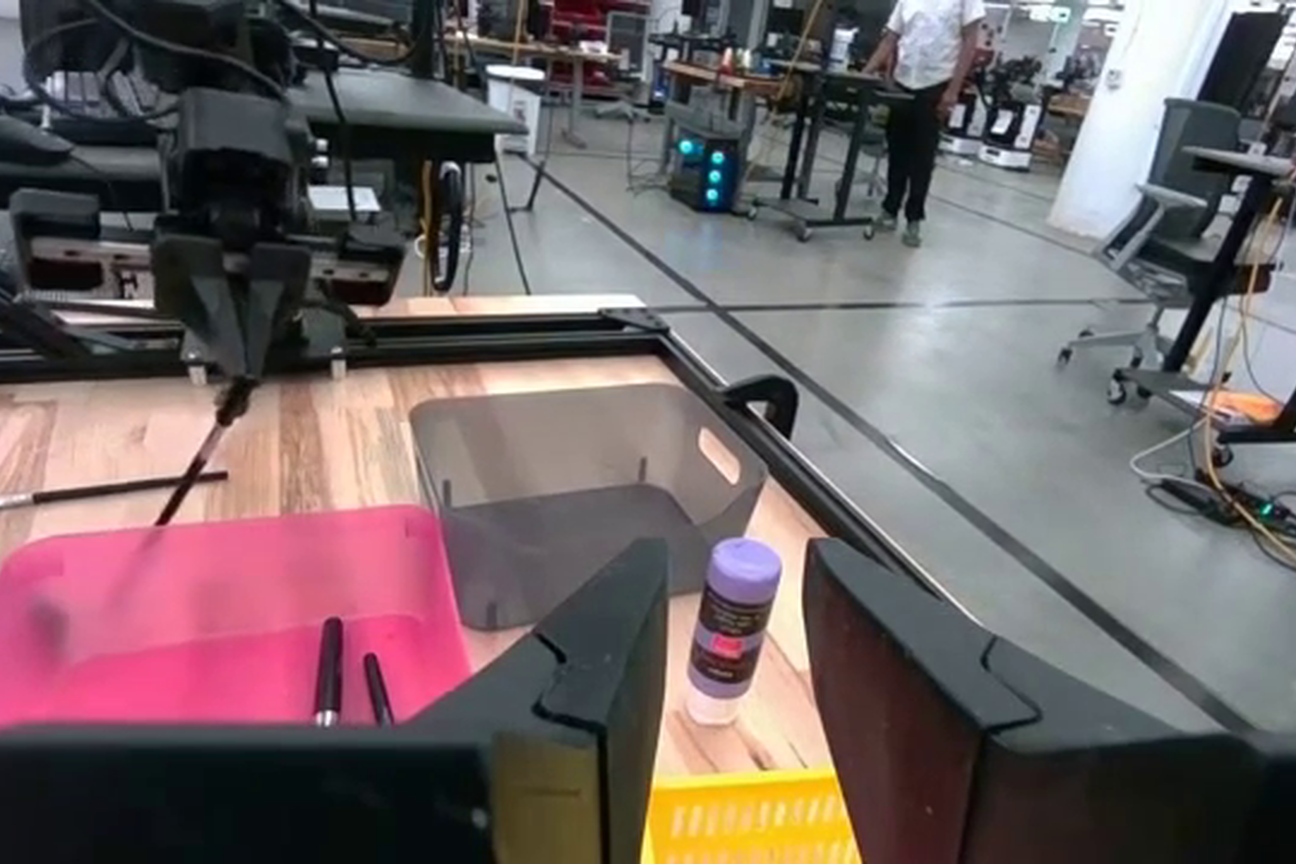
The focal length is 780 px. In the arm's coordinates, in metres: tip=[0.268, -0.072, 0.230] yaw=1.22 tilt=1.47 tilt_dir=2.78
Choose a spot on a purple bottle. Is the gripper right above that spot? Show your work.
Purple bottle: at (747, 565)
Spot straight below the gripper: below the image
Gap right in the image ≈ 0.046 m
Gap up in the image ≈ 0.205 m
Image right, in the arm's axes = (cos(yaw), sin(yaw)) = (cos(1.22), sin(1.22)) = (0.344, 0.939)
Image up, in the arm's axes = (-sin(yaw), cos(yaw)) = (-0.939, 0.344)
Move = gap right × image right + gap up × image up = 0.046 × (0.344, 0.939) + 0.205 × (-0.939, 0.344) = (-0.177, 0.114) m
Goal = tip + move = (0.268, -0.072) + (-0.177, 0.114) = (0.091, 0.042) m
Length of the move = √((-0.177)² + 0.114²) = 0.211 m
Lined up (within 0.02 m)? 0.211 ≥ 0.02, so no
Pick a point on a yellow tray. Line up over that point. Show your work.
Yellow tray: at (726, 817)
Spot straight below the gripper: below the image
Gap right in the image ≈ 0.040 m
Gap up in the image ≈ 0.118 m
Image right, in the arm's axes = (cos(yaw), sin(yaw)) = (cos(1.22), sin(1.22)) = (0.344, 0.939)
Image up, in the arm's axes = (-sin(yaw), cos(yaw)) = (-0.939, 0.344)
Move = gap right × image right + gap up × image up = 0.040 × (0.344, 0.939) + 0.118 × (-0.939, 0.344) = (-0.097, 0.078) m
Goal = tip + move = (0.268, -0.072) + (-0.097, 0.078) = (0.171, 0.006) m
Length of the move = √((-0.097)² + 0.078²) = 0.124 m
Lined up before moving (within 0.02 m)? 0.124 ≥ 0.02, so no
